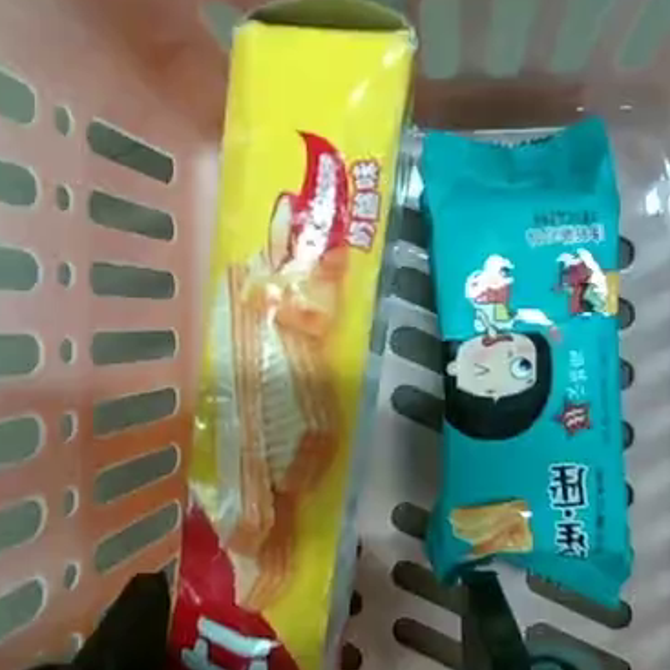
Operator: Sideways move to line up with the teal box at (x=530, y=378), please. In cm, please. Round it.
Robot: Approximately 5 centimetres right.
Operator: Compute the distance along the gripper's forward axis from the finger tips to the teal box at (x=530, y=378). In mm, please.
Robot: Still 29 millimetres.
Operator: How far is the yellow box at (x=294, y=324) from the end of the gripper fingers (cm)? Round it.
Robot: It's 7 centimetres.
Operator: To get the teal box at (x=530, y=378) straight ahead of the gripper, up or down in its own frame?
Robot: The gripper should go up.
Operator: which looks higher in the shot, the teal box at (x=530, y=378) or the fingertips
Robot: In the shot, the teal box at (x=530, y=378) appears higher than the fingertips.
